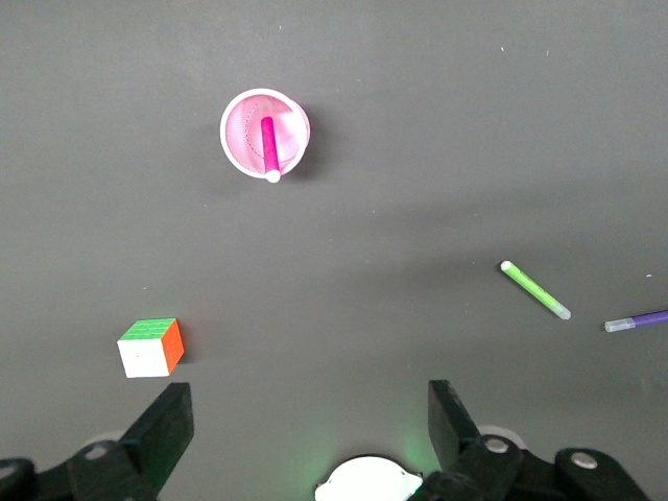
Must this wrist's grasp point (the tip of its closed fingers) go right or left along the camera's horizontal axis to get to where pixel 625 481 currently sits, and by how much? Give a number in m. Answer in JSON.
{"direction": "right", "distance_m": 0.075}

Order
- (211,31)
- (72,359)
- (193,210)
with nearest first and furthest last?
(211,31) < (193,210) < (72,359)

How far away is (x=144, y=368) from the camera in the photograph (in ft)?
1.825

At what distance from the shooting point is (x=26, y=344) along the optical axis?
0.612 metres

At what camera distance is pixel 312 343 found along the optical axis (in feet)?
2.003

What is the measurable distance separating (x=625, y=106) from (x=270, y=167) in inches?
17.47

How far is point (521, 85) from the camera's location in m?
0.489

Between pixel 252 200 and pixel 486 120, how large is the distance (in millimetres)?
317

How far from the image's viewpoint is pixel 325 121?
50.4 centimetres

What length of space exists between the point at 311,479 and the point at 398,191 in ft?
1.706

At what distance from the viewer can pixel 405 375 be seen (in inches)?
24.71

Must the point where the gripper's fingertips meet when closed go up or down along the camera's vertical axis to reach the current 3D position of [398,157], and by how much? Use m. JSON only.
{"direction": "up", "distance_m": 0.188}

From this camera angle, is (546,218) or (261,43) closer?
(261,43)

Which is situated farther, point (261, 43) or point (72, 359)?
point (72, 359)

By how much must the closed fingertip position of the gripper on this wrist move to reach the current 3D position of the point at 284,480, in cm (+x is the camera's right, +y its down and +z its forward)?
(-8.2, 33.3, 53.9)

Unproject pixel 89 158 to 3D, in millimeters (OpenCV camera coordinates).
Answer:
(-321, -125, 519)

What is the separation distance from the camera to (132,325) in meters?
0.601

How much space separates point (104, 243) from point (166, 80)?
23.8 cm

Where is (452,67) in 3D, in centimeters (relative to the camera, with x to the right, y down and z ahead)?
(13.8, -22.5, 48.3)

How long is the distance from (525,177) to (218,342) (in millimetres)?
493

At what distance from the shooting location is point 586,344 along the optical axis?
608 mm

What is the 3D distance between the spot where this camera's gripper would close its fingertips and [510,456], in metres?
0.084

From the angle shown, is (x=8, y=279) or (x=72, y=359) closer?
(x=8, y=279)

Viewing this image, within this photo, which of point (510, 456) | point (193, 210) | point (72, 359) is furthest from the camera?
point (72, 359)

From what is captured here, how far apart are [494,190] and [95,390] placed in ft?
2.214

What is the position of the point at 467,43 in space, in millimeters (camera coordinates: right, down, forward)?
(153, -250, 474)

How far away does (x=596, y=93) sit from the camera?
1.614 feet
